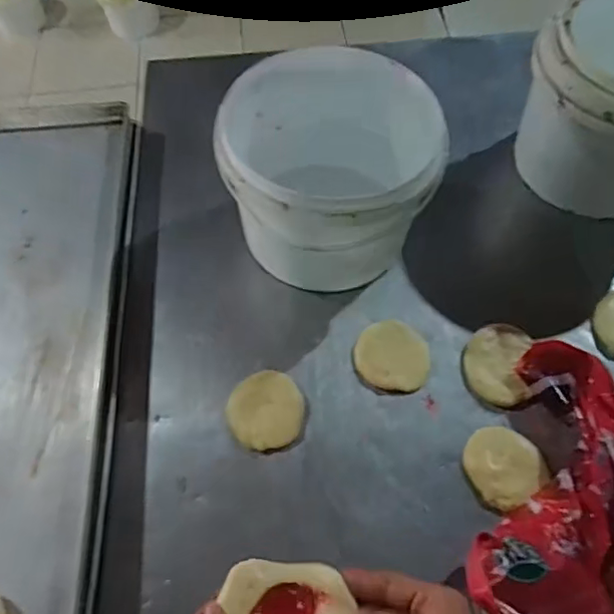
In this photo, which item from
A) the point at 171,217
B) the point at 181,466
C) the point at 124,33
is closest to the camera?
the point at 181,466

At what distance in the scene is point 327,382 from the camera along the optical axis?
0.598 metres

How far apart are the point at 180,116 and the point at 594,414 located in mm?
599

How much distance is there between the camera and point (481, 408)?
58.7cm

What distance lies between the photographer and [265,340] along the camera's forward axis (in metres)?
0.620

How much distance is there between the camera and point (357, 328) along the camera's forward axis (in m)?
0.634

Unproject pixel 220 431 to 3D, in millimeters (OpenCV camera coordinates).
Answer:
(-85, 123, 566)

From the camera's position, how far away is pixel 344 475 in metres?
0.541

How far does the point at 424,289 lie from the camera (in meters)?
0.738

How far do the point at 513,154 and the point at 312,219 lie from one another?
36.4 cm

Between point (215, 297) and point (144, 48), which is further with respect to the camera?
point (144, 48)

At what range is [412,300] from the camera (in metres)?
0.656

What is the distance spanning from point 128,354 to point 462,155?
0.486 meters

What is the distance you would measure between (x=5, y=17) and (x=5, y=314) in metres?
2.135

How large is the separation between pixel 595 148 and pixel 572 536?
15.28 inches

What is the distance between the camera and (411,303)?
25.74 inches

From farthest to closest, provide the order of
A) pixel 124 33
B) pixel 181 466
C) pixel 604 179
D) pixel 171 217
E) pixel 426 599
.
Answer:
pixel 124 33, pixel 171 217, pixel 604 179, pixel 181 466, pixel 426 599

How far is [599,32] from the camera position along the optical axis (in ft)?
1.986

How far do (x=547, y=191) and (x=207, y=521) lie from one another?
54.9 cm

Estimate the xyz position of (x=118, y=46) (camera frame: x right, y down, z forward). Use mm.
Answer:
(-810, -1122, 2475)

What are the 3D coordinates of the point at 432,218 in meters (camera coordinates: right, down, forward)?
(0.164, -0.116, 0.748)

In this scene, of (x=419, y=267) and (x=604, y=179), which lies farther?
(x=419, y=267)

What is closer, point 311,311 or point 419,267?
point 311,311
